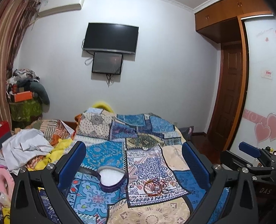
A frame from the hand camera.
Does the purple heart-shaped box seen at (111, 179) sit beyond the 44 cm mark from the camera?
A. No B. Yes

A

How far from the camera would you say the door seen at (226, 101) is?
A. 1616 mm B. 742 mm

A

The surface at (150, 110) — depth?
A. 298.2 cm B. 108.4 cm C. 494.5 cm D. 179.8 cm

D

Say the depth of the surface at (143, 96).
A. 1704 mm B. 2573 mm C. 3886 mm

A

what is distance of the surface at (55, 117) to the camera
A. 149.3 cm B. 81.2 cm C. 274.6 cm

A

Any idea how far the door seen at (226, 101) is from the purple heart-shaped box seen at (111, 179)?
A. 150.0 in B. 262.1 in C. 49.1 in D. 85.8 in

D

